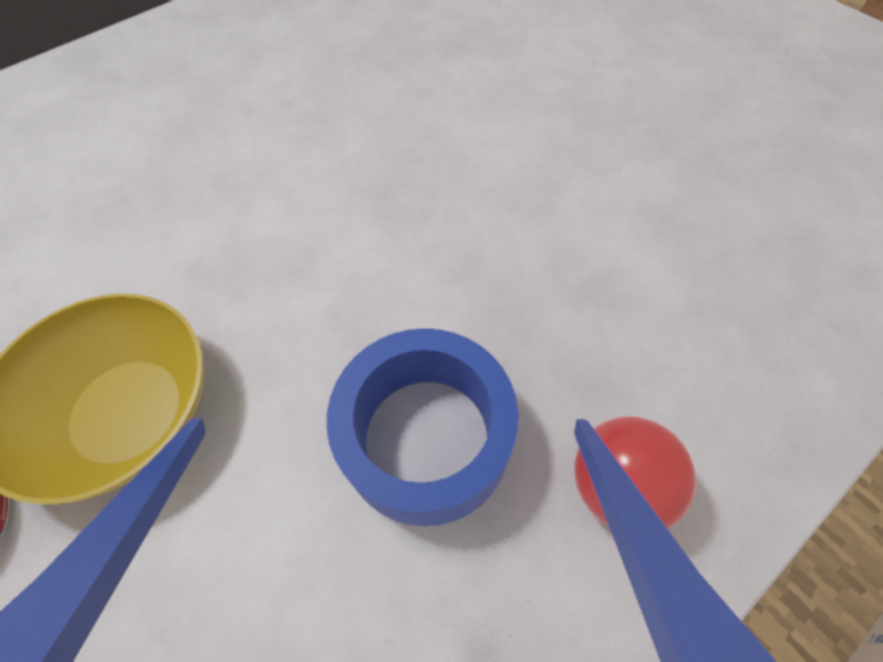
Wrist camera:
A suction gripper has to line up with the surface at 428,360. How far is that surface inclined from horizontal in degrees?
90°
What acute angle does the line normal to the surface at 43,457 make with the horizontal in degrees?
45°
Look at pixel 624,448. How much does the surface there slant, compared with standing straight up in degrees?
65°
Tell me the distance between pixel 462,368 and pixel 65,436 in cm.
25.6 cm
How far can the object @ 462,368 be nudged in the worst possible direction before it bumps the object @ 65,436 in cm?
8.0 cm
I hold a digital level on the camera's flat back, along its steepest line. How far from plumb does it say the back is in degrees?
61°
